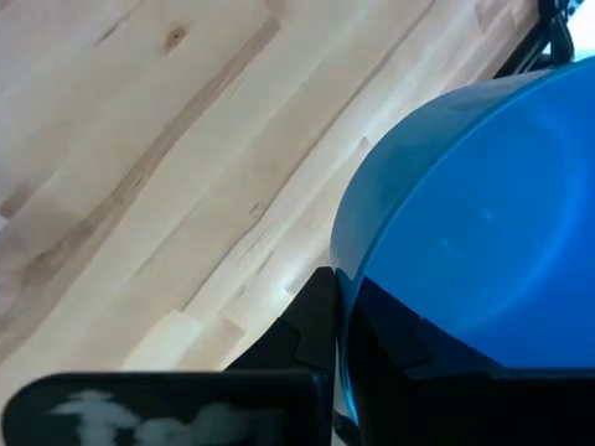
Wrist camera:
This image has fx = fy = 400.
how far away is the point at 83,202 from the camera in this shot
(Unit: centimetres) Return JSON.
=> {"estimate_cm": 26.7}
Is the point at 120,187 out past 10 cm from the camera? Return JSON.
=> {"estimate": true}
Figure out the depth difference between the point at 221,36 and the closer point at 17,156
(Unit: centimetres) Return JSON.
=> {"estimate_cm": 4.2}
